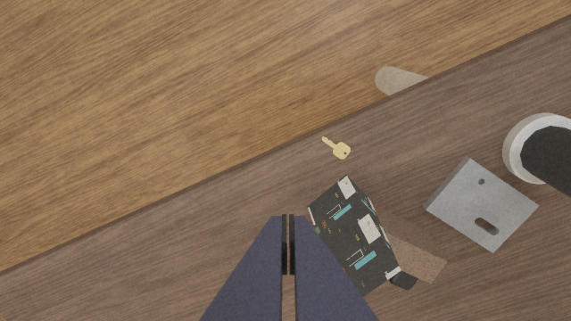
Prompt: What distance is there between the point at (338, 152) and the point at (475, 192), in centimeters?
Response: 19.0

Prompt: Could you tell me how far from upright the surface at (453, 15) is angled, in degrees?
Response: 90

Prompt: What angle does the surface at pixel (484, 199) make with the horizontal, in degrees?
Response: 0

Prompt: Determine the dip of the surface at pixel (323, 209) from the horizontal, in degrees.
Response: 72

